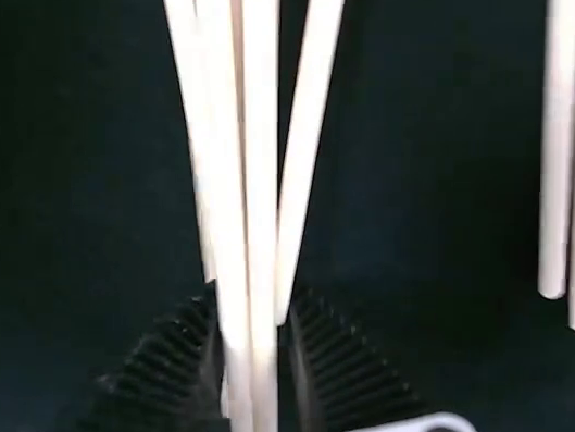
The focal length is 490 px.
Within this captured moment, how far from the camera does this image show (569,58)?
0.110 metres

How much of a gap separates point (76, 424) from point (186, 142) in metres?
0.063

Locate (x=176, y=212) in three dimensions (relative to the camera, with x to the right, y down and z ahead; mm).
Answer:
(-27, -1, 122)

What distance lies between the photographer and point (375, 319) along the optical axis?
0.451 feet

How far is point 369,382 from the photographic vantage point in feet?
0.304

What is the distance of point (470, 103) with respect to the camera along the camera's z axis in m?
0.115

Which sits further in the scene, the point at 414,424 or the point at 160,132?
the point at 160,132

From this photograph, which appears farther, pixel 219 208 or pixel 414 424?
pixel 219 208

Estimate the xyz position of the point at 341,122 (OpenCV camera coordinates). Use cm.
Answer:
(1.3, -2.2, 11.5)

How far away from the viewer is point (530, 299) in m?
0.137

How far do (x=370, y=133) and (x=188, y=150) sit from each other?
0.043 m

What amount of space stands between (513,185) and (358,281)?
46 millimetres

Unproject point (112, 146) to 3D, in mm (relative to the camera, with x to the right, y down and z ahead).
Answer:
(-40, -16, 115)

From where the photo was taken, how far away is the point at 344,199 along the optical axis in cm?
12.3

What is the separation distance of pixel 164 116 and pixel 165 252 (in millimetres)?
35

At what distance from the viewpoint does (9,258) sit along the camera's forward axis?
12.5 cm

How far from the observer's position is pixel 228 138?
0.098 metres

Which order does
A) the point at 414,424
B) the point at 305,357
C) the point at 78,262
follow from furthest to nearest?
the point at 78,262 → the point at 305,357 → the point at 414,424

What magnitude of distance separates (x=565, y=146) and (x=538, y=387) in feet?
0.252

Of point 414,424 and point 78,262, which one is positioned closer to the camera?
point 414,424

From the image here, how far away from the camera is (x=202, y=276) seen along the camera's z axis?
0.129 m

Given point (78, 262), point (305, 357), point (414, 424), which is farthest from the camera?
point (78, 262)

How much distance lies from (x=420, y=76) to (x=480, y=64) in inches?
0.55
